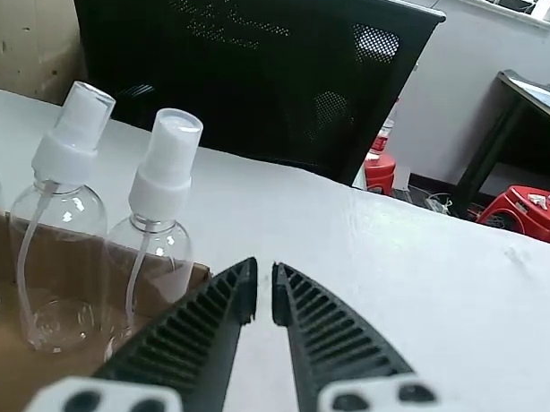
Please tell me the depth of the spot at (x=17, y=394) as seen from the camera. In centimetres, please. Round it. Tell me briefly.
Looking through the camera, the spot at (x=17, y=394) is about 23 cm away.
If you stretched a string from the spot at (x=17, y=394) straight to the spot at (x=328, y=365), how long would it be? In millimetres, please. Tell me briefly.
The 3D distance between the spot at (x=17, y=394) and the spot at (x=328, y=365) comes to 223 mm.
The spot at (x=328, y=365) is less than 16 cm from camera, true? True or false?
true
